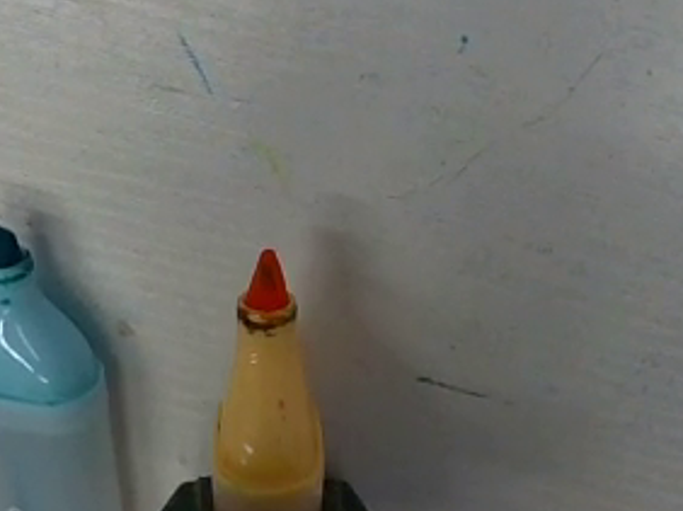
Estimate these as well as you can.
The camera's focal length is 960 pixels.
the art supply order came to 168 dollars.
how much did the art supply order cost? 168 dollars
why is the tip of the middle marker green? it isn't green, the tip of the middle marker is red.
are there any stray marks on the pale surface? yes, there are a few small marks and scuffs on it.
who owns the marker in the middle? can't tell from the photo
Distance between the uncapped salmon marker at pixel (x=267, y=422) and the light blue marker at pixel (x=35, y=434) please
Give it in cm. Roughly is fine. 4cm
